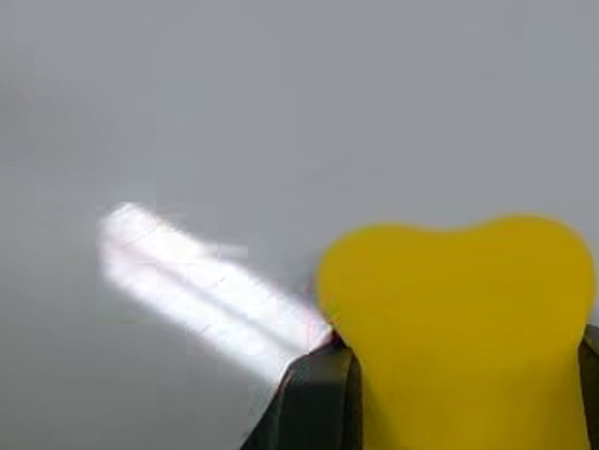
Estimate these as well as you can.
Given the surface at <321, 349> and the surface at <472, 86>, return the one closer to the camera. Use a full sentence.
In the depth comparison of the surface at <321, 349> and the surface at <472, 86>, the closer one is the surface at <321, 349>.
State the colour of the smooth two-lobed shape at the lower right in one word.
Yellow
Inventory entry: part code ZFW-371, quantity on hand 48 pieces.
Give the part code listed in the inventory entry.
ZFW-371
Say how much deeper the surface at <561, 102> sits than the surface at <557, 328>. Use m. Use a full sentence.
The distance from the camera to the surface at <561, 102> minus the distance to the surface at <557, 328> comes out to 0.038 m.
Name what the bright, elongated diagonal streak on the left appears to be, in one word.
Light
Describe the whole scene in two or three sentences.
A smooth yellow piece with a two-lobed top fills the lower right, with dark parts on either side of it. Behind it is a plain, blurry grey surface, crossed at the lower left by a bright white diagonal strip that looks like a light or its reflection.
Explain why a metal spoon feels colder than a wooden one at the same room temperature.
Metal conducts heat away from your hand faster than wood does.
Say the depth of the point at <468, 407>. Use m. Tell me briefly.
The point at <468, 407> is at a depth of 0.091 m.
